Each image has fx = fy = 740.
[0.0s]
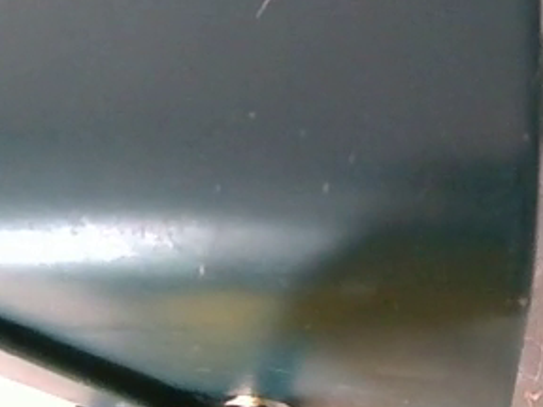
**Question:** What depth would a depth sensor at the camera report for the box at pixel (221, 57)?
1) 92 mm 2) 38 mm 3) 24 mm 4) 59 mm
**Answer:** 4) 59 mm

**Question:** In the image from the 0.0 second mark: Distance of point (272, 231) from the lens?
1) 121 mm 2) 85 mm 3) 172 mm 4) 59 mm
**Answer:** 4) 59 mm

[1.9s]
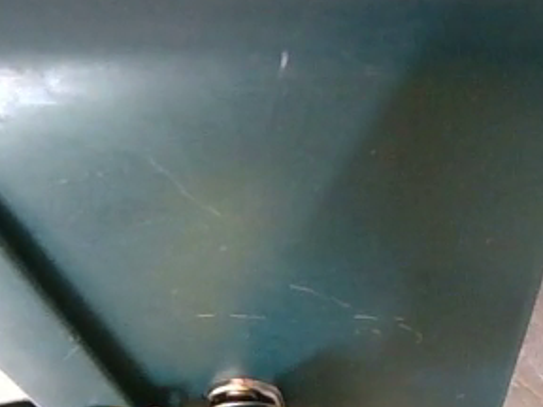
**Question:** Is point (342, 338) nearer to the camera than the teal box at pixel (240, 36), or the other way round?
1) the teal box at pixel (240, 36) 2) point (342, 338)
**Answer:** 1) the teal box at pixel (240, 36)

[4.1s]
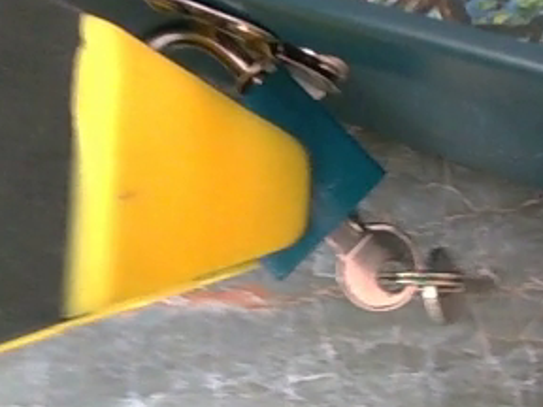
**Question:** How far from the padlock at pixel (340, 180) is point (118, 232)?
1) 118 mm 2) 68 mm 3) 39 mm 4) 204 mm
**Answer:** 3) 39 mm

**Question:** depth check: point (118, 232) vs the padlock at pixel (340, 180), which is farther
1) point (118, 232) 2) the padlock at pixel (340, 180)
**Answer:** 2) the padlock at pixel (340, 180)

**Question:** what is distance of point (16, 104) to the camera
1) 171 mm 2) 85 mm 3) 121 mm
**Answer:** 2) 85 mm

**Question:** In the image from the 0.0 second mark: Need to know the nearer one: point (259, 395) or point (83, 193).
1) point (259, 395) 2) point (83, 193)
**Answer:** 2) point (83, 193)

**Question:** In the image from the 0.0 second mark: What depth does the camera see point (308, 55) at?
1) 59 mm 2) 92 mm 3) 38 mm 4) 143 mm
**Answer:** 1) 59 mm

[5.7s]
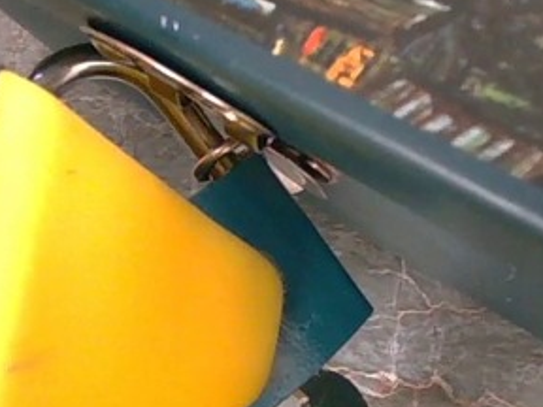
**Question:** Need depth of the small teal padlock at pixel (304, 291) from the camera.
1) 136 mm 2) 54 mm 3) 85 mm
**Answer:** 3) 85 mm

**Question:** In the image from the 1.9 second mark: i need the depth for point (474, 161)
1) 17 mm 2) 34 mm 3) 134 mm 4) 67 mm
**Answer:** 4) 67 mm

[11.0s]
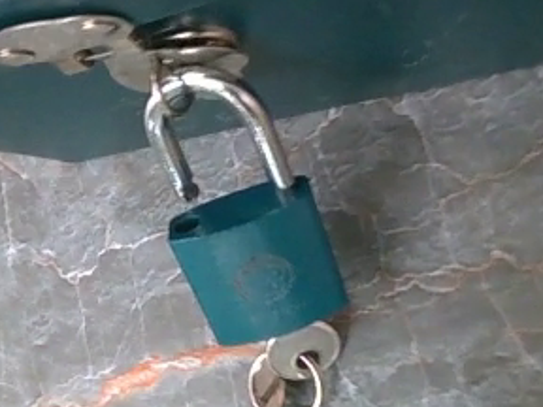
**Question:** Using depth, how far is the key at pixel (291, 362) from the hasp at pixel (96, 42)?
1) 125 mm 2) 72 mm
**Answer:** 2) 72 mm

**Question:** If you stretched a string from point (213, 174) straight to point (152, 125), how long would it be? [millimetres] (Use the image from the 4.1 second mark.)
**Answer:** 11 mm

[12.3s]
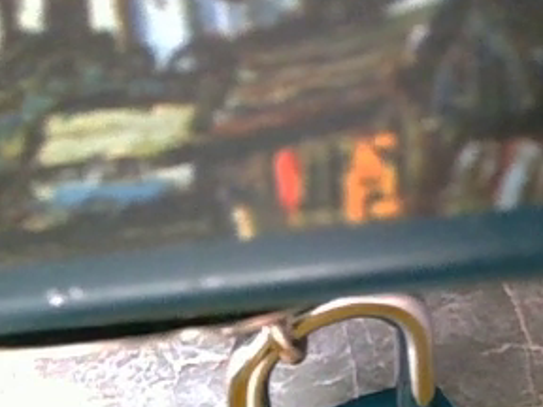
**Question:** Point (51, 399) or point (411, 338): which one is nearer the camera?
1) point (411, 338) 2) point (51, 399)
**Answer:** 1) point (411, 338)

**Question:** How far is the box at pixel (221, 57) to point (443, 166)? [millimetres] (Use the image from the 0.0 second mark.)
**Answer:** 20 mm

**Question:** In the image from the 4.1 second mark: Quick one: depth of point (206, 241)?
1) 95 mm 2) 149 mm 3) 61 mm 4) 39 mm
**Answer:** 1) 95 mm

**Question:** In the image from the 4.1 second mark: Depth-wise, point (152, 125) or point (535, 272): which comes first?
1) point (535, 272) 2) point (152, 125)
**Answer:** 2) point (152, 125)

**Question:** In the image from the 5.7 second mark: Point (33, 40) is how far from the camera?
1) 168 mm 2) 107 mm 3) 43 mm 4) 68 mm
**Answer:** 1) 168 mm

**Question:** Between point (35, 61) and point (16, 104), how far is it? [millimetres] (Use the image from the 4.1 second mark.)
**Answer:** 5 mm

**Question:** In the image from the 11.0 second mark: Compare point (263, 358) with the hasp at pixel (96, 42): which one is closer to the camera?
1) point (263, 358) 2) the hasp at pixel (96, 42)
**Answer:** 2) the hasp at pixel (96, 42)

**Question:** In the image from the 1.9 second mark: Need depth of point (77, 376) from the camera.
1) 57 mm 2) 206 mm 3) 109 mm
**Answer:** 3) 109 mm

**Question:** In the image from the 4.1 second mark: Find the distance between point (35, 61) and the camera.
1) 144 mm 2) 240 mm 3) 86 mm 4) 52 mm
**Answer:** 3) 86 mm

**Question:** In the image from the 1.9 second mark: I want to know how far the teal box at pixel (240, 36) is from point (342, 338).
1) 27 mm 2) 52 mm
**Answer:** 2) 52 mm

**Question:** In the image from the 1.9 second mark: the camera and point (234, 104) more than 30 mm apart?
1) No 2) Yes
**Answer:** 2) Yes

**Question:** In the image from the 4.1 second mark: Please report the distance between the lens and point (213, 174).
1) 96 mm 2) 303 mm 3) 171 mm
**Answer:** 1) 96 mm

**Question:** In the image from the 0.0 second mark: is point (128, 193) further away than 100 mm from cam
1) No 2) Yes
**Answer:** 1) No

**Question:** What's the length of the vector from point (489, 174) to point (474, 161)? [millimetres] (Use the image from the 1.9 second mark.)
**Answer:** 3 mm

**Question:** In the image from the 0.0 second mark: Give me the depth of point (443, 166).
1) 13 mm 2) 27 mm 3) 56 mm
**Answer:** 3) 56 mm

